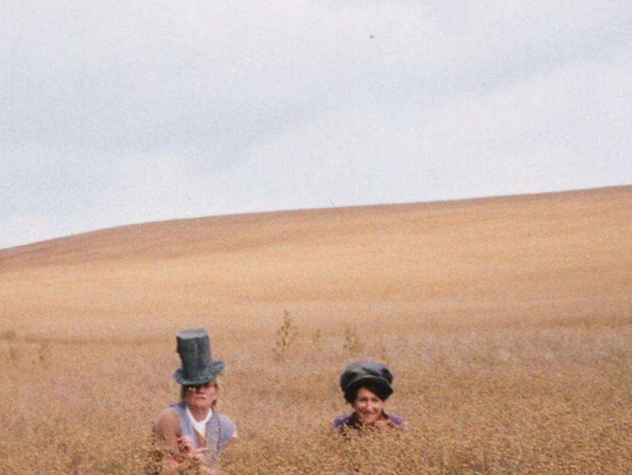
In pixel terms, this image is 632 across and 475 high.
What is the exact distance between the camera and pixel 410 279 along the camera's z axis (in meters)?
28.5

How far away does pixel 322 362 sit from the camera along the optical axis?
1584 cm

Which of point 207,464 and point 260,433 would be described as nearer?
point 207,464

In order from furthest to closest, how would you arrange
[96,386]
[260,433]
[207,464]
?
[96,386] > [260,433] > [207,464]

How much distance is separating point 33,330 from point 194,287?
8.41 m

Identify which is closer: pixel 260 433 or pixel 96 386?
pixel 260 433

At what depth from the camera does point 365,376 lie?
7778 mm

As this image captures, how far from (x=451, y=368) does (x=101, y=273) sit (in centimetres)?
2353

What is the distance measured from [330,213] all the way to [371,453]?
155 ft

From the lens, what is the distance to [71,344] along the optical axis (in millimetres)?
19561

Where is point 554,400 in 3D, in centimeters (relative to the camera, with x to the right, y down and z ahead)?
(244, 172, 1110)

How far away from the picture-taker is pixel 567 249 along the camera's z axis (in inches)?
1299

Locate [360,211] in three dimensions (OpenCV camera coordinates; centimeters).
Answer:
(210, -124, 5359)

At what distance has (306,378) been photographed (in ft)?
47.1

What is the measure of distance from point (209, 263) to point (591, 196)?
20.9m

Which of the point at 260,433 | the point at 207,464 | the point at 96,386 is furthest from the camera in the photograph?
the point at 96,386

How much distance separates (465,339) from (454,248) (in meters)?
18.7

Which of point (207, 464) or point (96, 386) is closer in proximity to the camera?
point (207, 464)

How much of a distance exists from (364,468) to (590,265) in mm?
23508

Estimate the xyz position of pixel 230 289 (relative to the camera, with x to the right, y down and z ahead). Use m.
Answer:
(-2.43, 1.48, 28.58)

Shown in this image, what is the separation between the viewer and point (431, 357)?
49.6ft

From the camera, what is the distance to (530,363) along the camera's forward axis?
14.3 meters

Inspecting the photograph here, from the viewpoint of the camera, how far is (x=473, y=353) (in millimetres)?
15246
